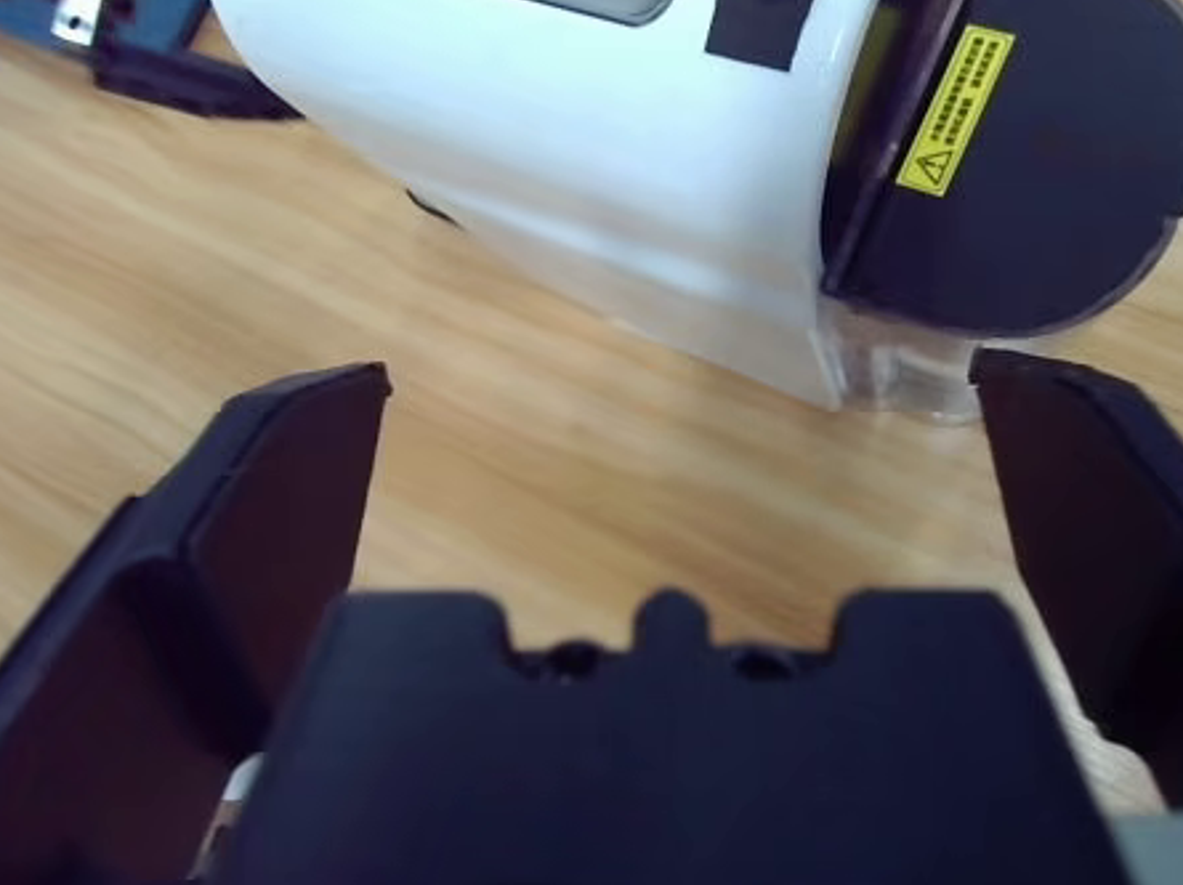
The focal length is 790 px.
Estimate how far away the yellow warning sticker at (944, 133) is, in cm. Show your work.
Real span ≈ 4.5 cm
Opposite edges: (919, 190), (992, 31)
Span in the image = √((992 - 919)² + (190 - 31)²) = 175 px
Depth = focal length · real span / span in the image = 790 · 4.5 / 175 = 20.3 cm
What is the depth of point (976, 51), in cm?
20.0
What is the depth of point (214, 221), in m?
0.476
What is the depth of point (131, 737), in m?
0.070
